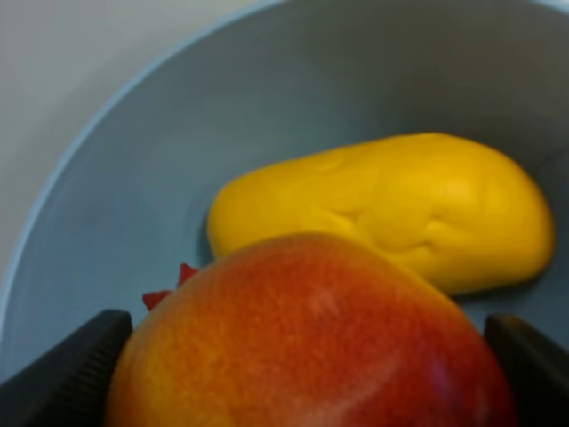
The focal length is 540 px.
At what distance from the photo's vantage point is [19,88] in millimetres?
246

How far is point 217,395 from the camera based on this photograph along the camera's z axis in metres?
0.084

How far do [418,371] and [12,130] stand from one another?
0.216 m

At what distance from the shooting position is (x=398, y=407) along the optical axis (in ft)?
0.266

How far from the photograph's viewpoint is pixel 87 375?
97 mm

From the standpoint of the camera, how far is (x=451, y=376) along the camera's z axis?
91 millimetres

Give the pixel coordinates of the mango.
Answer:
(390, 214)

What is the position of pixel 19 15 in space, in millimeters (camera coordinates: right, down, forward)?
(-129, -96, 259)

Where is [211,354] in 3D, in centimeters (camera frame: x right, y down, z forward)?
(-1.3, 2.2, 8.8)

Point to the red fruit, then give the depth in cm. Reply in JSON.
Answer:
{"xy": [312, 338], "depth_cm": 8.8}

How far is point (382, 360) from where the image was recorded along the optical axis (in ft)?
0.287

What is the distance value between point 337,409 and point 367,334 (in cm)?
1.4

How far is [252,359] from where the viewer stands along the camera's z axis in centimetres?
8.6

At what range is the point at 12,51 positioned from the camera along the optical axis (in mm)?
252
